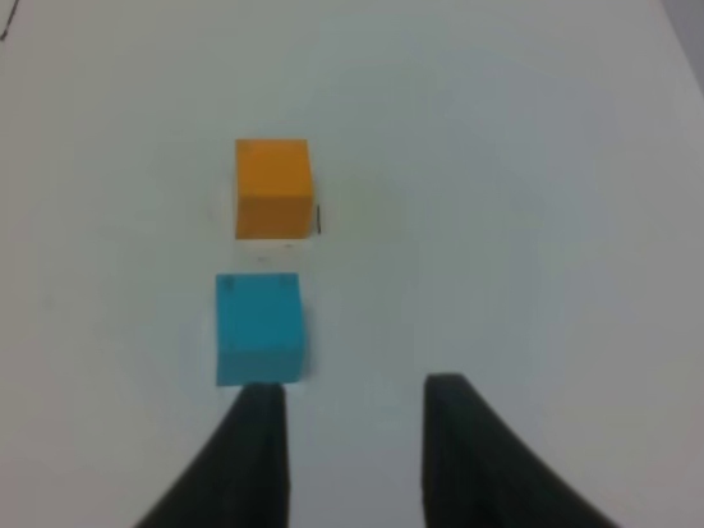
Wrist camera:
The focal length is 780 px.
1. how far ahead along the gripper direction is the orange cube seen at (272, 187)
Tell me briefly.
Still 0.287 m.
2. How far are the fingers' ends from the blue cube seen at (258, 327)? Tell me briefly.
I'd put it at 0.245 m.
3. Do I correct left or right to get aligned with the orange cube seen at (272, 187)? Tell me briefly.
left
